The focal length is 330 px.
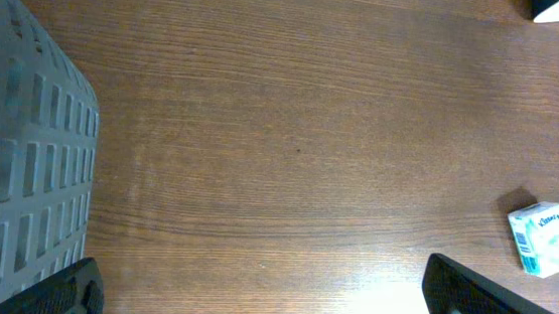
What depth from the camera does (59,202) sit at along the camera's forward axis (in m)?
0.205

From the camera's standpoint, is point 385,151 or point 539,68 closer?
point 385,151

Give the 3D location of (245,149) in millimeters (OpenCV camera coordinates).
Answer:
(-36, -8, 344)

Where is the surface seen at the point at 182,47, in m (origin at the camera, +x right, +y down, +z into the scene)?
(-0.100, -0.113, 0.334)

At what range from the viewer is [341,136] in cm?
36.5

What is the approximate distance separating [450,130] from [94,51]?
15.75 inches

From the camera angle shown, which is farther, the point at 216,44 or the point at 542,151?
the point at 542,151

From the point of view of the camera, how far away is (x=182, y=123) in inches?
13.09

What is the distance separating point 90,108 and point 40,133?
0.390ft

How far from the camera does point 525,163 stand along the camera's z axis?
410 millimetres

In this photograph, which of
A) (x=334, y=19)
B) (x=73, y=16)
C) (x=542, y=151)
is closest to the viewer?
(x=73, y=16)

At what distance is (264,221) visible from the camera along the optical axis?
13.64 inches

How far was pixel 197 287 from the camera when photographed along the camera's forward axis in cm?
33.2

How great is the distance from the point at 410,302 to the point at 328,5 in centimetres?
34.8

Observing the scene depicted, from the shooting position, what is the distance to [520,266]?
15.99 inches

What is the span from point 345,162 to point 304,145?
5.1 centimetres

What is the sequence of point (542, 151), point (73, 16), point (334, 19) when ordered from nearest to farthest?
point (73, 16) < point (334, 19) < point (542, 151)

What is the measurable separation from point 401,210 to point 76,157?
328 mm

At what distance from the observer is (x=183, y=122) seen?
33.3 centimetres

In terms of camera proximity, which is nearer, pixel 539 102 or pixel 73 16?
pixel 73 16

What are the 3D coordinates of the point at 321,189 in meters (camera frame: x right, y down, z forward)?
(0.046, 0.036, 0.360)

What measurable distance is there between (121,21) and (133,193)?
175 mm

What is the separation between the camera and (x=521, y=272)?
1.332 feet
